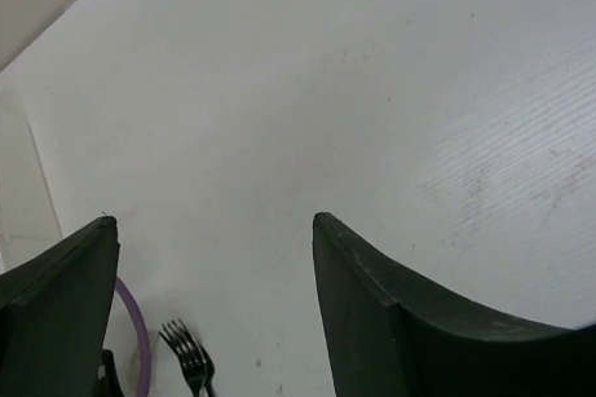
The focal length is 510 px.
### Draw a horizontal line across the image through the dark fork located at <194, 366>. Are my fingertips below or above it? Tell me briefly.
In the image, the fingertips are above the dark fork located at <194, 366>.

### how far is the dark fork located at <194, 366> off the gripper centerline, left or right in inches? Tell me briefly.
Probably 1.1 inches left.

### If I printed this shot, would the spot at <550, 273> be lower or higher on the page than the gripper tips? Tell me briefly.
The spot at <550, 273> is lower in the shot.

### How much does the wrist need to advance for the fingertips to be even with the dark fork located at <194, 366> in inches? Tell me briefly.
The dark fork located at <194, 366>: 2.7 inches.

